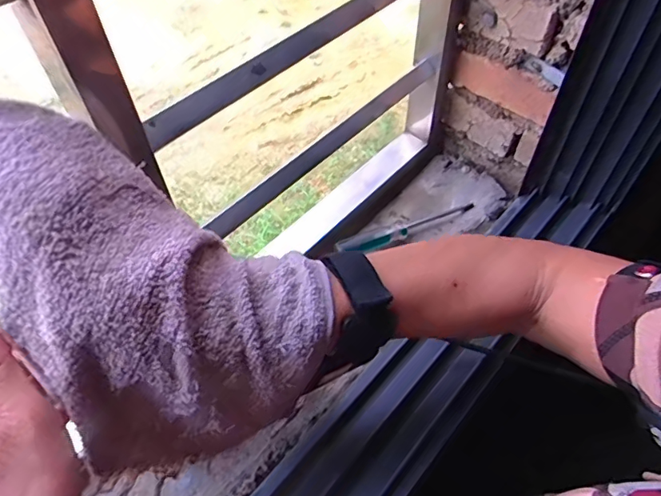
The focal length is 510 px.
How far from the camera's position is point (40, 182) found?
0.736 feet

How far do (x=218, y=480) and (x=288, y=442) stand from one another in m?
0.062

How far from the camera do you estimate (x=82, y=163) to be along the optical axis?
243 mm

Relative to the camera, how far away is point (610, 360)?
27.7 centimetres

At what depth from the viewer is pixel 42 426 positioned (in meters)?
0.223

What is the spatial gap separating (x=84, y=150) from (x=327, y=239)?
1.110 feet

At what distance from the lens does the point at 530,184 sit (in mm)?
578

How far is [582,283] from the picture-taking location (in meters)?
0.300

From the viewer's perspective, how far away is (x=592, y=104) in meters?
0.491

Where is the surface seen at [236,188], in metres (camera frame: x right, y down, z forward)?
(-0.395, -0.253, 2.209)

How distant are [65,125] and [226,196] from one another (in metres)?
1.977

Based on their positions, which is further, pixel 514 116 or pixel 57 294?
pixel 514 116

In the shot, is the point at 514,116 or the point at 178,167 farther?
the point at 178,167

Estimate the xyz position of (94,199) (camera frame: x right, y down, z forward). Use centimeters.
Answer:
(-10.5, -2.2, 23.6)

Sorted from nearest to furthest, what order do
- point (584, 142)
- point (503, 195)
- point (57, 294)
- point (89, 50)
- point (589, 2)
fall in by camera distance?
point (57, 294)
point (89, 50)
point (589, 2)
point (584, 142)
point (503, 195)

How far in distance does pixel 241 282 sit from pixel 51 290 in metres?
0.082

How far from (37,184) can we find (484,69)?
464 mm

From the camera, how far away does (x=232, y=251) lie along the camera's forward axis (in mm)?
1972

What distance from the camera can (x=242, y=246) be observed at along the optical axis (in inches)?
78.30

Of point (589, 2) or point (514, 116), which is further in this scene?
point (514, 116)

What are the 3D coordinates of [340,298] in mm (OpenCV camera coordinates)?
(6, 28, 285)

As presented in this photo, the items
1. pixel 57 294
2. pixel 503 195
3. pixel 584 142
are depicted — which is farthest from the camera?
pixel 503 195

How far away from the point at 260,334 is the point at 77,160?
0.386 feet
